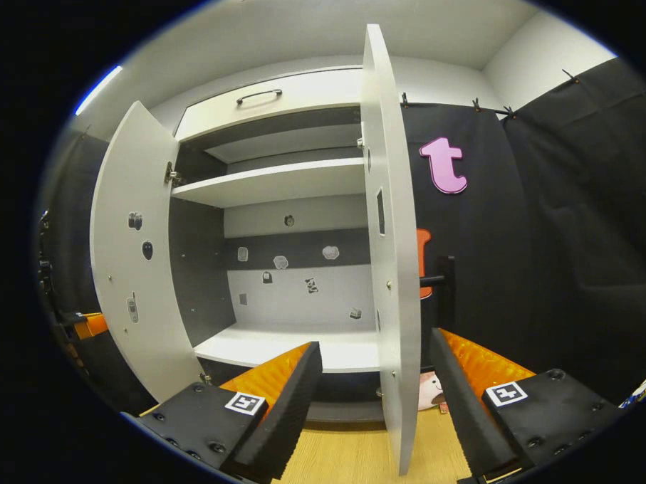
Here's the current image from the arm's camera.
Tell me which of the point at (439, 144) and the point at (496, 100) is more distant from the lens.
the point at (496, 100)
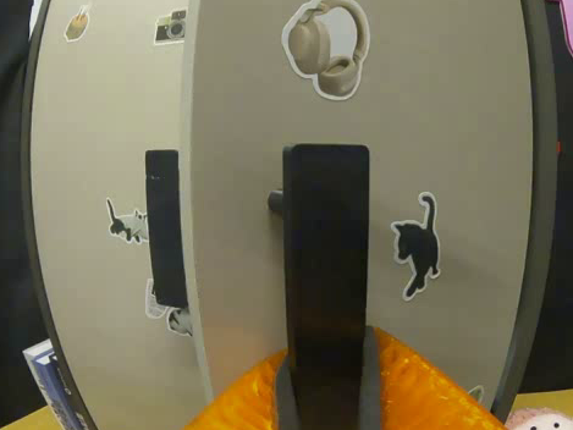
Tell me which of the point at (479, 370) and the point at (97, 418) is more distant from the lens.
the point at (97, 418)
